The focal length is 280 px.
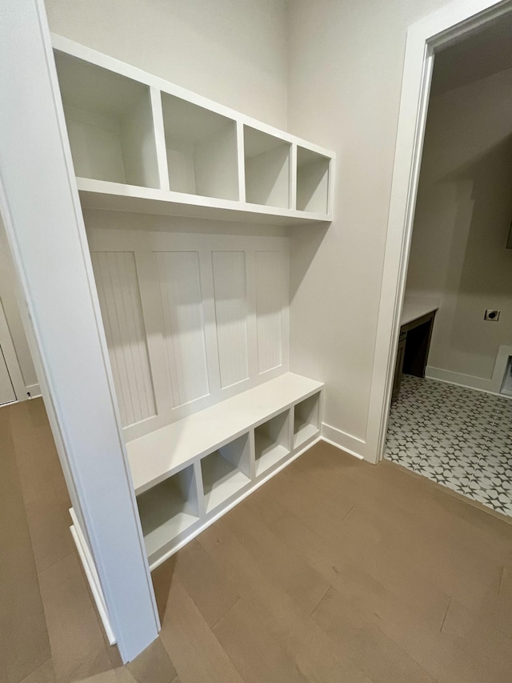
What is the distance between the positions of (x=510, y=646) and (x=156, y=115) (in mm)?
2159

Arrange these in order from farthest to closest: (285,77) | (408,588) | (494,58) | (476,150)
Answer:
(476,150) > (494,58) > (285,77) > (408,588)

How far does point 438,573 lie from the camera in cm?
118

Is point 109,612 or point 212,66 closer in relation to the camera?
point 109,612

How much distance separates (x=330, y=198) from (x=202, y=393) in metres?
1.36

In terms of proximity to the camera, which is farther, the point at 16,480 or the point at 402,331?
the point at 402,331

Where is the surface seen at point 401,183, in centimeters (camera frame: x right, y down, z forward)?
(70, -76, 136)

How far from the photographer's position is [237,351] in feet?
5.86

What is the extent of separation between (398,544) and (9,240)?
1837 millimetres

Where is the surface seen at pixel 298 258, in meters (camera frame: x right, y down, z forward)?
(0.29, -0.56, 1.90)

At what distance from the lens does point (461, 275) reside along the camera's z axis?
8.79ft

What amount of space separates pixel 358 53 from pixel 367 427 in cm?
201

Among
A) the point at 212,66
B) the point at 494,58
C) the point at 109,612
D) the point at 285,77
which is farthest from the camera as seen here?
the point at 494,58

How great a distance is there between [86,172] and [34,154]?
2.17 feet

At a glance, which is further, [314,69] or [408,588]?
[314,69]

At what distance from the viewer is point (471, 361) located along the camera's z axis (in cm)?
272

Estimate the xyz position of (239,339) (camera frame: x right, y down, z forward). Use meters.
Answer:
(-0.10, -0.02, 1.78)

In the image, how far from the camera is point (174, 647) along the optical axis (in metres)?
0.98

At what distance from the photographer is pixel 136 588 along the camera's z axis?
904 millimetres

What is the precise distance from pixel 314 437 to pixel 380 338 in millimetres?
868

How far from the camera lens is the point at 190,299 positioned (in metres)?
1.49

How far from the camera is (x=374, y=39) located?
51.8 inches

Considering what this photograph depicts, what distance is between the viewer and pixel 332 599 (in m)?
1.11
